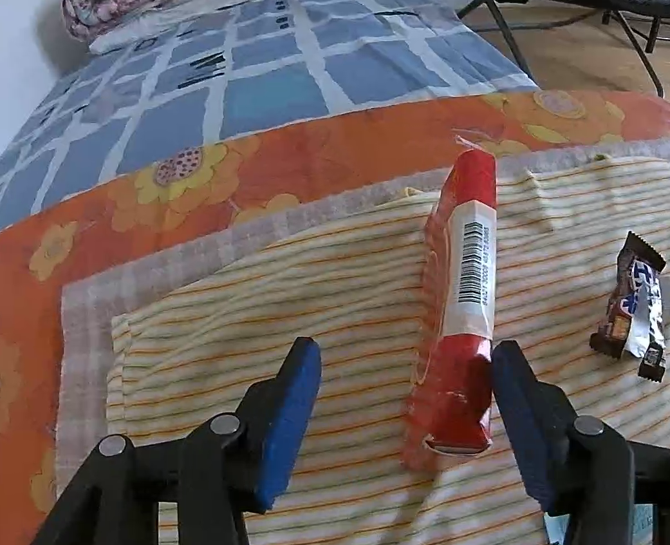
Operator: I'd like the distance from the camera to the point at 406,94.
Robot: Looks like 16.2 in.
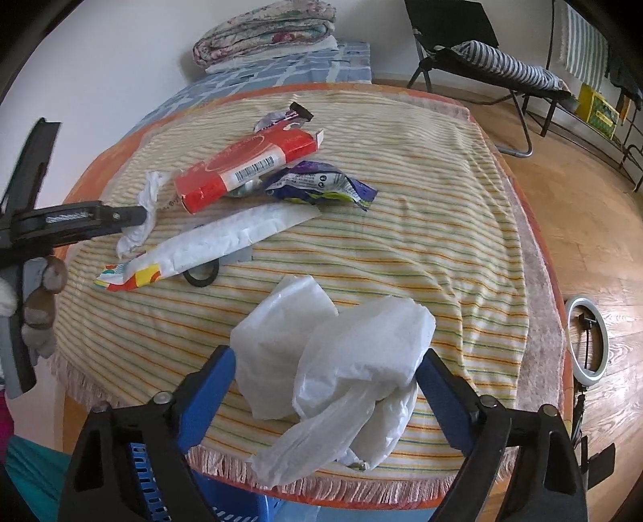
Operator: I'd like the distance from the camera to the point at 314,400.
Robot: Looks like 3.6 in.
